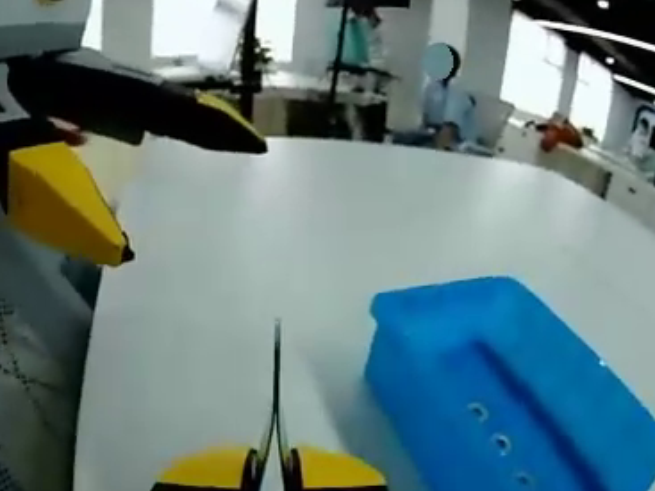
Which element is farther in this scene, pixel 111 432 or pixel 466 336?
pixel 466 336

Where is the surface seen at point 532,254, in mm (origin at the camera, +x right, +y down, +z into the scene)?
(260, 8, 427)

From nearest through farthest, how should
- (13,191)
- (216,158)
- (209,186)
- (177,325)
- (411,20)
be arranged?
(13,191), (177,325), (209,186), (216,158), (411,20)

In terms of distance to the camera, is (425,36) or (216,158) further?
(425,36)

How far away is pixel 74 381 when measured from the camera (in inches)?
7.24

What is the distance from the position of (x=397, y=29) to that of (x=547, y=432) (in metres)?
4.655

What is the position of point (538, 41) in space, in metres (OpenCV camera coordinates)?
(3.102, -2.866, 4.201)

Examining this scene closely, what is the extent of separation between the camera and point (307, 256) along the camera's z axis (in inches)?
13.09

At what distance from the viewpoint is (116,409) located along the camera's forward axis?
0.160 metres

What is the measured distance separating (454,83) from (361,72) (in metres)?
0.630

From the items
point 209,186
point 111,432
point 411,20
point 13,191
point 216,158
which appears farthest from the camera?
point 411,20

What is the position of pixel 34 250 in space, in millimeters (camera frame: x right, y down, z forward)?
(-182, 1, 185)

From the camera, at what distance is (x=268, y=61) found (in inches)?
111.70

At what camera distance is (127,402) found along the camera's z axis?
16.6 cm

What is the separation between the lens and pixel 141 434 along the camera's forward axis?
0.152 m

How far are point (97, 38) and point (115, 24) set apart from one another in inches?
9.97

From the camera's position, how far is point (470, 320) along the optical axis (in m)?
0.240

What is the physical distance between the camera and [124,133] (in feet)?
0.599

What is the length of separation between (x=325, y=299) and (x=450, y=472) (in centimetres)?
16.3

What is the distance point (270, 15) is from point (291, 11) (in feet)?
0.821

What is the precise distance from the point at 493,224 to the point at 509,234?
31 millimetres

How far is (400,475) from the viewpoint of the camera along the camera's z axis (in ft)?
0.524

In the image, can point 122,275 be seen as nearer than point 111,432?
No
